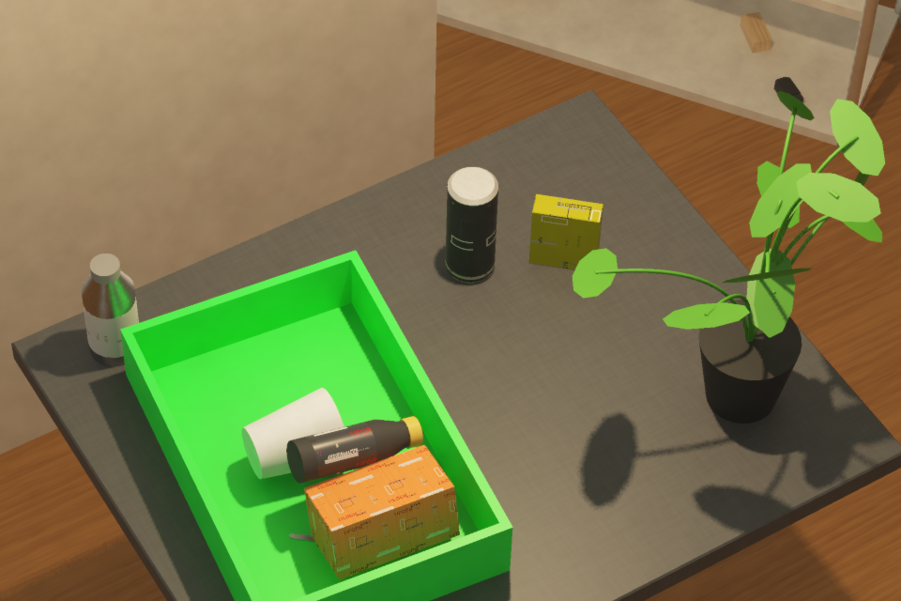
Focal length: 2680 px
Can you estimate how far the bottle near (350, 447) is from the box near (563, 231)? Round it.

They're about 0.4 m apart.

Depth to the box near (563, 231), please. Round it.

2.8 m.

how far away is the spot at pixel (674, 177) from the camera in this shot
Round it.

Depth: 3.9 m.

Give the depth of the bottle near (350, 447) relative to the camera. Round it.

Approximately 2.6 m.

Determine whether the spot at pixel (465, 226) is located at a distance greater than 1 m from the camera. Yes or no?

Yes.

